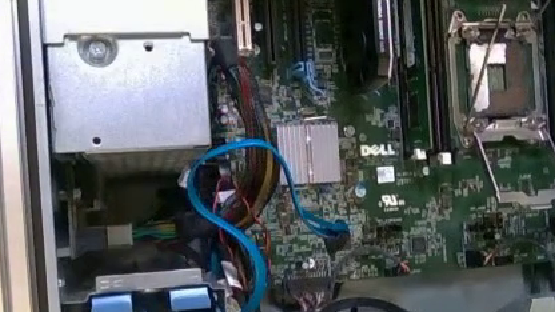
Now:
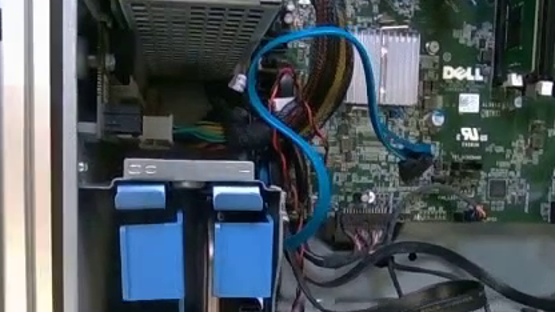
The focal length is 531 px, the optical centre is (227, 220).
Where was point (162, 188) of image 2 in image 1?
[128, 297]
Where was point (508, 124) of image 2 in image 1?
[421, 189]
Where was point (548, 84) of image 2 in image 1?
[447, 155]
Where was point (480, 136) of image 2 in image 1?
[398, 201]
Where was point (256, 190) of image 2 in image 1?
[205, 290]
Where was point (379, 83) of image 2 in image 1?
[306, 167]
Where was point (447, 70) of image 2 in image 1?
[364, 148]
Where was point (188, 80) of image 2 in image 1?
[142, 178]
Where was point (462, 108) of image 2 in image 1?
[380, 179]
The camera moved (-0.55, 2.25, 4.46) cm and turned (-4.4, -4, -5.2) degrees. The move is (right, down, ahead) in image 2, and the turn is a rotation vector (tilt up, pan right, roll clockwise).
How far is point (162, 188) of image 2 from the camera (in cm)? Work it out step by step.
Match in image 1: (128, 297)
Lens distortion: small
Without the rotation = (128, 297) rotated by (4.4, 4, 5.2) degrees = (162, 248)
Shift in y = 248 − 188 = 60 px
Pixels from centre = 248 − 220 = 28 px
Depth = (focal length × move down − pixels from centre × move ahead) / shift = (531 × 2.25 − 28 × 4.46) / 60 = (1194.75 − 124.88) / 60 = 1069.87 / 60 = 17.8 cm
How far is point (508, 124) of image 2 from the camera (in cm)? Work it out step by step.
Match in image 1: (421, 189)
Lens distortion: small
Without the rotation = (421, 189) rotated by (4.4, 4, 5.2) degrees = (470, 166)
Shift in y = 166 − 124 = 42 px
Pixels from centre = 166 − 220 = -54 px
Depth = (focal length × move down − pixels from centre × move ahead) / shift = (531 × 2.25 − (-54) × 4.46) / 42 = (1194.75 − (-240.84)) / 42 = 1435.59 / 42 = 34.2 cm
